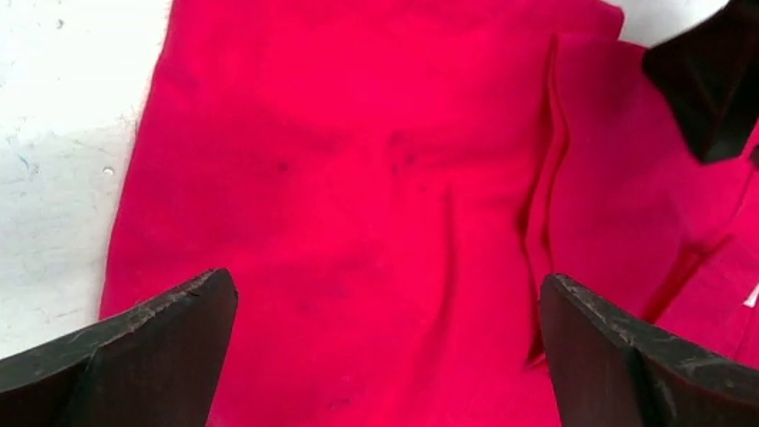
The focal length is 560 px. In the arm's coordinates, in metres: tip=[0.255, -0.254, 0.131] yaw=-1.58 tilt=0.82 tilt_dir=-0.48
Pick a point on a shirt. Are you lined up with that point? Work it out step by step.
Shirt: at (370, 174)
Going straight down, the gripper lands at: (286, 220)
Gap right in the picture ≈ 0.037 m
Gap up in the picture ≈ 0.019 m
Picture right, in the arm's axes = (cos(yaw), sin(yaw)) = (cos(-1.58), sin(-1.58)) = (-0.009, -1.000)
Picture up, in the arm's axes = (-sin(yaw), cos(yaw)) = (1.000, -0.009)
Move = gap right × picture right + gap up × picture up = 0.037 × (-0.009, -1.000) + 0.019 × (1.000, -0.009) = (0.019, -0.037) m
Target = tip + move = (0.255, -0.254) + (0.019, -0.037) = (0.274, -0.291) m
Length of the move = √(0.019² + (-0.037)²) = 0.042 m
Lined up (within 0.02 m)? 0.042 ≥ 0.02, so no
